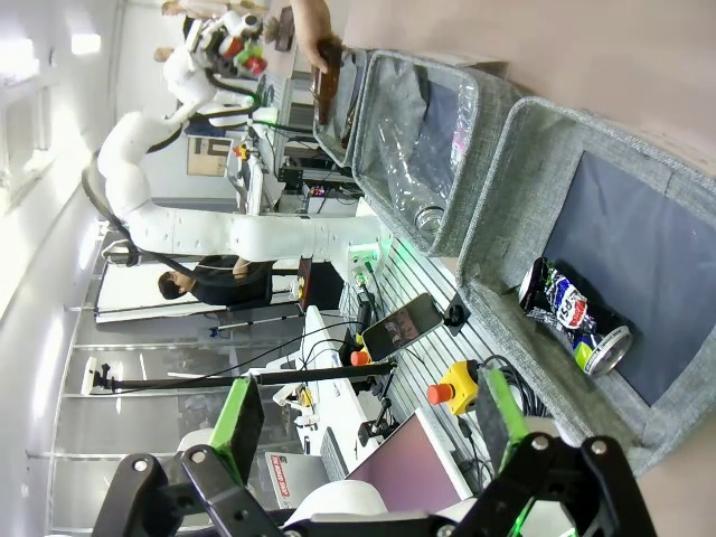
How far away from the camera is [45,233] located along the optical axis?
272.0cm

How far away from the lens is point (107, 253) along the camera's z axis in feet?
7.368

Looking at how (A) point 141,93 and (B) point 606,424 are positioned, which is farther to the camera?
(A) point 141,93

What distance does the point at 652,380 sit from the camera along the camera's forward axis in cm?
28.5

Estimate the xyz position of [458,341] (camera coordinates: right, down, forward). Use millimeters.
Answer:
(198, 130, 784)

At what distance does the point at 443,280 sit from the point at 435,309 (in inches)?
4.11

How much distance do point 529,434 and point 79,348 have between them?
3985mm

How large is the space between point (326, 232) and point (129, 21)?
4630 millimetres

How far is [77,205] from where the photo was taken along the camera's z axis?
350.2 cm

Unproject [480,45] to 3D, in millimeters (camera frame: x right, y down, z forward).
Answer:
(171, -326, 488)

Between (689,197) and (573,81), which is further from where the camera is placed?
(573,81)

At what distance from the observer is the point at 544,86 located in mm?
398

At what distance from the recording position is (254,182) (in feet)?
8.212

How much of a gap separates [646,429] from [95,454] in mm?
3256

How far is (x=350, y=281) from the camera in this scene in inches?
43.56

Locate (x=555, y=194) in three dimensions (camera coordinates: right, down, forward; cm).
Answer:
(20.7, -8.7, 38.6)

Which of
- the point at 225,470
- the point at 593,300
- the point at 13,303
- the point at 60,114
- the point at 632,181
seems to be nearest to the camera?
the point at 225,470

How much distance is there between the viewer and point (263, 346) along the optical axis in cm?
385.0

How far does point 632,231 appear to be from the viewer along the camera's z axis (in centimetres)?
30.7

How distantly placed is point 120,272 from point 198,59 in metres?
3.710

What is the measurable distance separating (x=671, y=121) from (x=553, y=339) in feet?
0.832

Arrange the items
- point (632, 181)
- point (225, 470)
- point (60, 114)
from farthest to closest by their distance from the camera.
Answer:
point (60, 114), point (632, 181), point (225, 470)
